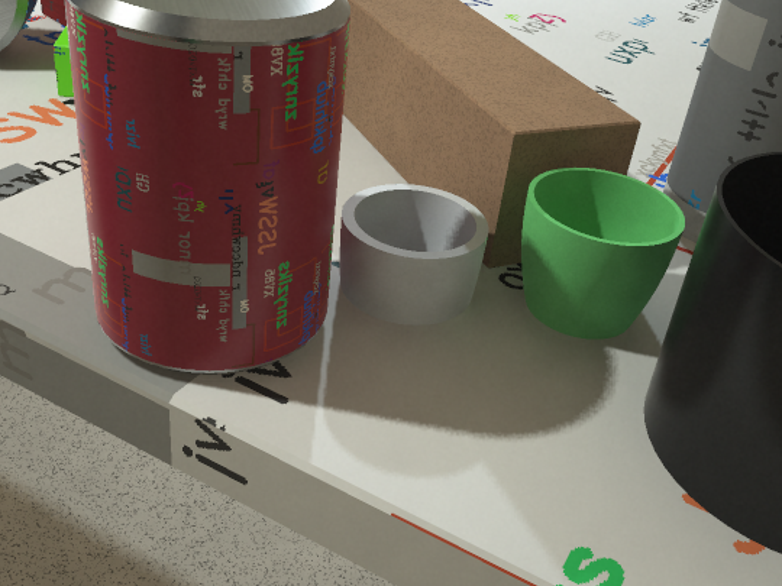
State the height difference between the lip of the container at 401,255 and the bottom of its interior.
26 mm.
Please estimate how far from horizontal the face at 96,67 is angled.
90 degrees.
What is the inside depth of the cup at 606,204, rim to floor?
38 mm.
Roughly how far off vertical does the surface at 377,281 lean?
3 degrees.
